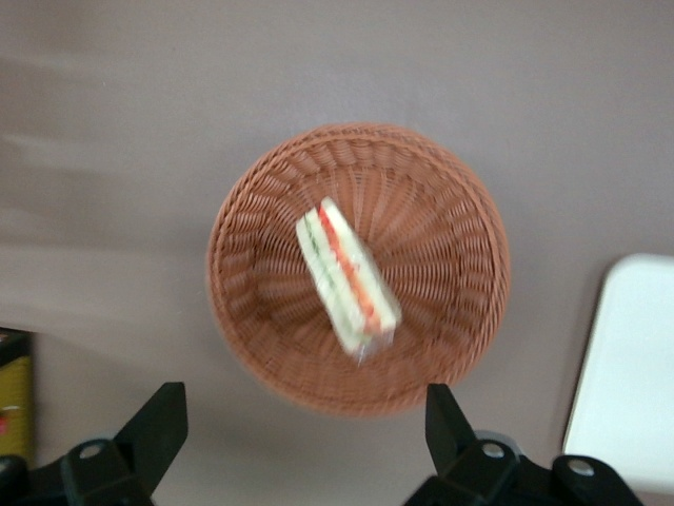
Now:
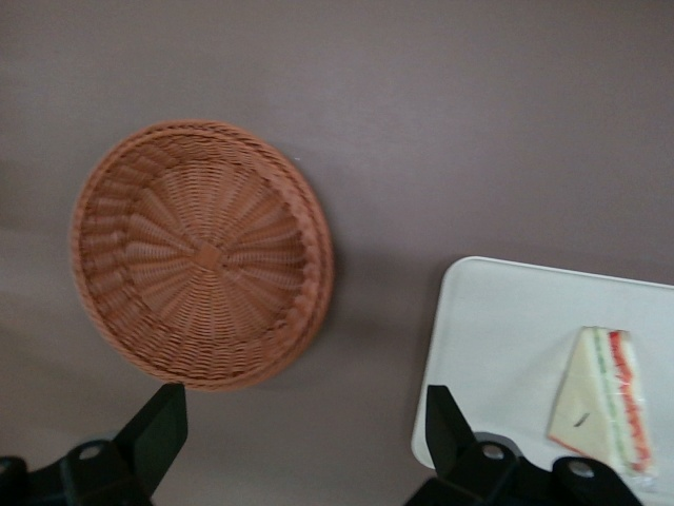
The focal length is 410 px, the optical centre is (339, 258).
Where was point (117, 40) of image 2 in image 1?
[245, 34]
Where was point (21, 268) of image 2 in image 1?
[129, 292]
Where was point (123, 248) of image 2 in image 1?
[253, 264]
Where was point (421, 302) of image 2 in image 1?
[578, 307]
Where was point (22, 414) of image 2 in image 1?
hidden
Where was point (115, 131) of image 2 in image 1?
[241, 136]
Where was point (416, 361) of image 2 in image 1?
[570, 368]
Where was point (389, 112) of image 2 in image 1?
[553, 108]
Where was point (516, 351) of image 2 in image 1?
out of view
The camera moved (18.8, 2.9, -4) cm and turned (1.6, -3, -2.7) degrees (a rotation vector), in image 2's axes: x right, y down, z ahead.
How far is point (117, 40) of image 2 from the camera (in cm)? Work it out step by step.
Same point in image 1: (245, 34)
Lens distortion: small
Corrected for the turn = (245, 34) rotated by (-1.6, 3, 2.7) degrees = (279, 47)
Disparity in x = 279 − 117 = 162 px
Pixels from centre = 279 − 339 = -60 px
Depth = (focal length × move right − pixels from centre × move ahead) ÷ disparity = (410 × 18.8 − (-60) × (-4)) ÷ 162 = (7708 − 240) ÷ 162 = 7468 ÷ 162 = 46.1 cm
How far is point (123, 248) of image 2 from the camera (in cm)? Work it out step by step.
Same point in image 1: (253, 264)
Lens distortion: small
Corrected for the turn = (253, 264) rotated by (-1.6, 3, 2.7) degrees = (275, 272)
Disparity in x = 275 − 123 = 152 px
Pixels from centre = 275 − 339 = -64 px
Depth = (focal length × move right − pixels from centre × move ahead) ÷ disparity = (410 × 18.8 − (-64) × (-4)) ÷ 152 = (7708 − 256) ÷ 152 = 7452 ÷ 152 = 49.0 cm
